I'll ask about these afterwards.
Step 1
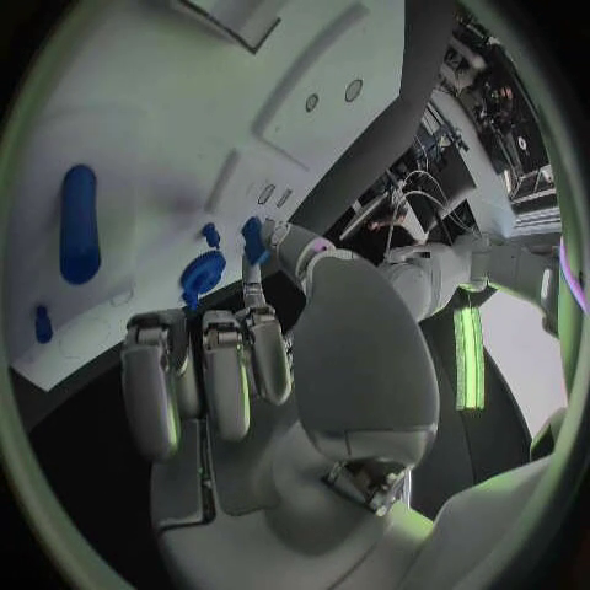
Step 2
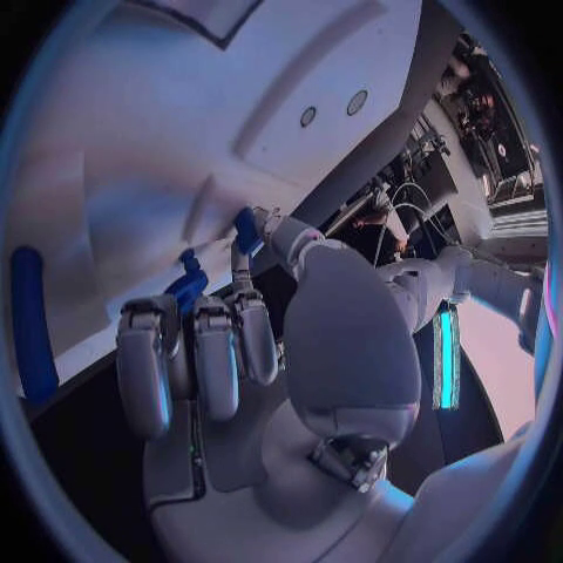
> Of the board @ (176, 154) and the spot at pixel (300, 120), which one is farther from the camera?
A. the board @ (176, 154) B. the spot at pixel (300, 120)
B
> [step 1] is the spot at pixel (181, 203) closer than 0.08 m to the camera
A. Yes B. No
B
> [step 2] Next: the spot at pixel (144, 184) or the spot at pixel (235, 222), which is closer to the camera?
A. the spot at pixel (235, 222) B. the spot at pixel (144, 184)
B
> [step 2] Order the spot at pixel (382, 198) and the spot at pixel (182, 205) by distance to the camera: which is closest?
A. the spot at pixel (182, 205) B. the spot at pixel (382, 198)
A
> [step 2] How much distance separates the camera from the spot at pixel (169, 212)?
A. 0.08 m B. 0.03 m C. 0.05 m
A
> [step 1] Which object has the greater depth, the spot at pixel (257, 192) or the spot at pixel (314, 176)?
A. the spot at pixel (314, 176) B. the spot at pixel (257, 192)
A
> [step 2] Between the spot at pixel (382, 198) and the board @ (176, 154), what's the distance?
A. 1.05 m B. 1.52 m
B
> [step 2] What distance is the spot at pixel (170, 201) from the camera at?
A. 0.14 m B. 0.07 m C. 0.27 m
B
